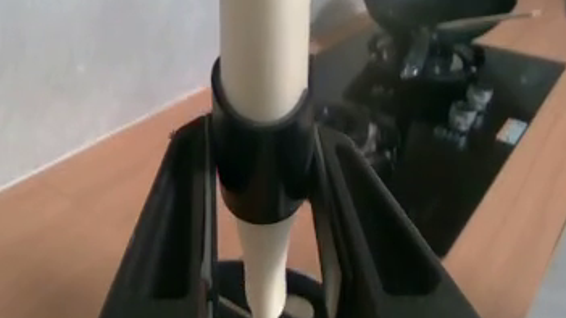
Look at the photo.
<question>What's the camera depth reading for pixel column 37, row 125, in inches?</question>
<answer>About 22.9 inches.</answer>
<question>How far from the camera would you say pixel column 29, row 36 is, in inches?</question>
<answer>About 20.8 inches.</answer>
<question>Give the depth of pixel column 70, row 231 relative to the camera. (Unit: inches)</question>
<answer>About 20.9 inches.</answer>
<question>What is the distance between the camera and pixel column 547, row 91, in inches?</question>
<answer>About 36.6 inches.</answer>
